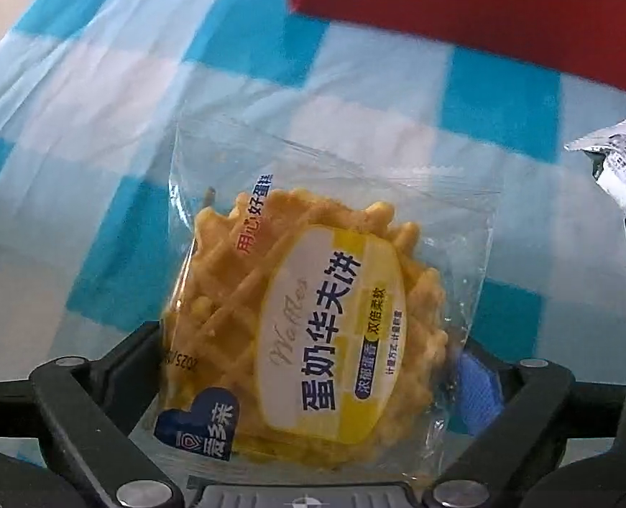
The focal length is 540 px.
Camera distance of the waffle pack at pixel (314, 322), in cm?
13.0cm
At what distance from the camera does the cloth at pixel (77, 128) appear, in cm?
20.0cm
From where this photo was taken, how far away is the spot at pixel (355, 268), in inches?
5.4in
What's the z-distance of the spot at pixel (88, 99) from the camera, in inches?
8.1in
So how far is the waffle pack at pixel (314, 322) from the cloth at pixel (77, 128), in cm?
13.7cm
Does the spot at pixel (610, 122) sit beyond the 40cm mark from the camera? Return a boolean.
false
